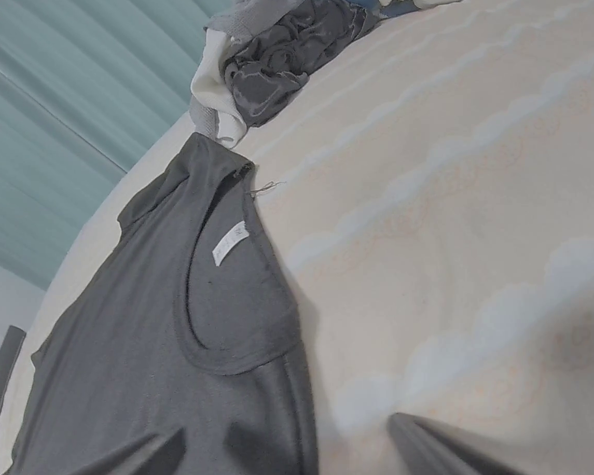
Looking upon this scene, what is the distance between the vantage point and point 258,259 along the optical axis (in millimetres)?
147

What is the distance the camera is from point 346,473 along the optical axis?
2.46 inches

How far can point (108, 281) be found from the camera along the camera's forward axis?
0.980 ft

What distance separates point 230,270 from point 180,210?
0.145 m

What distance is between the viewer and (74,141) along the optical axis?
1.293 m

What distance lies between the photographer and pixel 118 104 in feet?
4.177

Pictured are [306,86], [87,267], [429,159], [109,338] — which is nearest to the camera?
[429,159]

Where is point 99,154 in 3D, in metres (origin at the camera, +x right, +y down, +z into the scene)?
(-1.174, -0.552, 1.394)

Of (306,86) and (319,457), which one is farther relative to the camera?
(306,86)

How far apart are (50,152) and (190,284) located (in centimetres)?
189.5

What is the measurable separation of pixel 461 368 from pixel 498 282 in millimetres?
31

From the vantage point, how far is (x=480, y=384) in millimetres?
61

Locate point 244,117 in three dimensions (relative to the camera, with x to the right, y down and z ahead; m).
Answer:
(-0.060, -0.145, 0.314)

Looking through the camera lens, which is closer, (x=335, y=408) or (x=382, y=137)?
(x=335, y=408)

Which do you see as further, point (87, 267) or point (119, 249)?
point (87, 267)

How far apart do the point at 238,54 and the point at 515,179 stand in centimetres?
32.1

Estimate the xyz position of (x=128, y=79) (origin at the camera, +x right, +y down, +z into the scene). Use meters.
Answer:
(-0.870, -0.888, 1.217)

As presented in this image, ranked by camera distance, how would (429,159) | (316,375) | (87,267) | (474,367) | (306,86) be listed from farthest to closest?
(87,267) → (306,86) → (429,159) → (316,375) → (474,367)

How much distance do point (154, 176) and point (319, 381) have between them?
0.629m

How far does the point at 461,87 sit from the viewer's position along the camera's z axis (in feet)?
0.501

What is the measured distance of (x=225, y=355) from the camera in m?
0.113

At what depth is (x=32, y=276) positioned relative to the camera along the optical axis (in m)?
1.723

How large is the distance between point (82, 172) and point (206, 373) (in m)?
1.904
